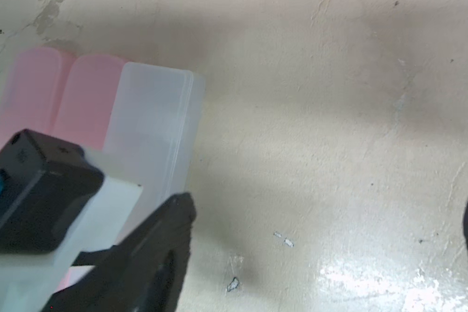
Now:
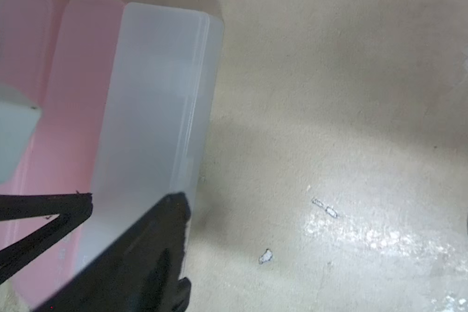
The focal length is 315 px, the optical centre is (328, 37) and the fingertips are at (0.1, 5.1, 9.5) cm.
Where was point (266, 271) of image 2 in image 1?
[233, 298]
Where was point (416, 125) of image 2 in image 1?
[357, 166]
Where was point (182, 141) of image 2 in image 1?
[166, 180]
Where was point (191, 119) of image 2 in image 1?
[174, 161]
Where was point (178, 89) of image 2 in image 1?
[166, 136]
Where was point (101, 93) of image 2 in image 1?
[99, 139]
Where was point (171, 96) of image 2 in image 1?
[159, 142]
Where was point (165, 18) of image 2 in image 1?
[158, 76]
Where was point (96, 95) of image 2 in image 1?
[95, 141]
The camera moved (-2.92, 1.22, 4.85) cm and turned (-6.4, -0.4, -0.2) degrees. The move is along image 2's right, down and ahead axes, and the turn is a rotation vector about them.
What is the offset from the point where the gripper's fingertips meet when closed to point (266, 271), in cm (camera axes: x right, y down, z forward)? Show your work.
Match in image 1: (233, 298)
Lens distortion: small, but non-square pixels can throw off triangulation
Depth ≈ 19.9 cm
Right of the camera ≈ -3.9 cm
Down from the camera ≈ 13.8 cm
From the fingertips = (right, down, depth) - fingertips = (-3.9, 13.8, 19.9) - (0.1, 5.1, 9.5) = (-4.0, 8.7, 10.4) cm
Would closing now pinch that exact spot? no
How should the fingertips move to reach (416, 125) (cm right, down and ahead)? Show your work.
Match in image 1: (357, 166)
Lens distortion: small
Corrected for the turn = (357, 166) rotated by (6.4, 0.4, 0.2) degrees = (358, 127)
Parallax in x = 358 - 416 = -58 px
Pixels from centre = 358 - 328 = 30 px
Depth = (focal length * move right - pixels from centre * move ahead) / parallax = (315 * (-2.92) - 30 * 4.85) / (-58) = (-919.8 - 145.5) / (-58) = -1065.3 / (-58) = 18.4 cm
Right of the camera ≈ 5.2 cm
Down from the camera ≈ 4.8 cm
From the fingertips = (right, down, depth) - fingertips = (5.2, 4.8, 18.4) - (0.1, 5.1, 9.5) = (5.1, -0.3, 8.9) cm
Would closing now pinch that exact spot? no
